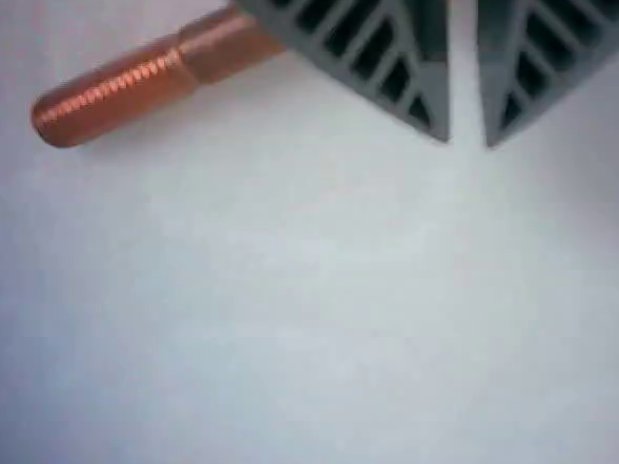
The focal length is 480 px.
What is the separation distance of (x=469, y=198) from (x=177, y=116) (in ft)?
0.371

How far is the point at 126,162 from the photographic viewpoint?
0.164 metres

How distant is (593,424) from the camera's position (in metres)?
0.173

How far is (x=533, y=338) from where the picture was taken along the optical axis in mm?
176

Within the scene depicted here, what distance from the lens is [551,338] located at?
177 mm

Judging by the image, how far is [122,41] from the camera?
0.568 ft

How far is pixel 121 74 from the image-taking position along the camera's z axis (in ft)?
0.485

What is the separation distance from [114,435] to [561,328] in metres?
0.159

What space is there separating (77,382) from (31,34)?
12.0cm

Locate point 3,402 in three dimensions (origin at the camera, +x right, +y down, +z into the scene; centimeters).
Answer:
(-9.2, 5.1, 14.3)

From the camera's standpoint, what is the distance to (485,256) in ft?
0.590

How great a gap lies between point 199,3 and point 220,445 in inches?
6.18

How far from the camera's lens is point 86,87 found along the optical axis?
14.8 cm

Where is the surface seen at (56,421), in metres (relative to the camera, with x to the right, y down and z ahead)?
(-0.076, 0.057, 0.144)

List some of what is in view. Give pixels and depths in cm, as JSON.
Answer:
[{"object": "copper bolt", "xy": [121, 84], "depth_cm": 14.8}]
